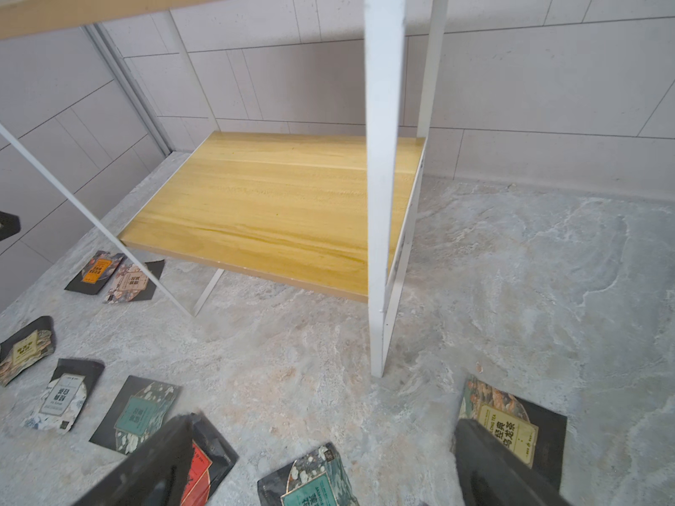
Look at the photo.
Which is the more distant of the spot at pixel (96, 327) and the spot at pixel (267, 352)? The spot at pixel (96, 327), by depth.
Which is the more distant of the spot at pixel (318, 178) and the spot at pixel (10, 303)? The spot at pixel (10, 303), by depth.
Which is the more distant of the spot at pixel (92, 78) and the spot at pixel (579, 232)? The spot at pixel (92, 78), by depth.
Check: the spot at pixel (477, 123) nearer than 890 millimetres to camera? yes
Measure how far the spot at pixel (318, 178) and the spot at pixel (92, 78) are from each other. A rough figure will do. I'd say 676 millimetres.
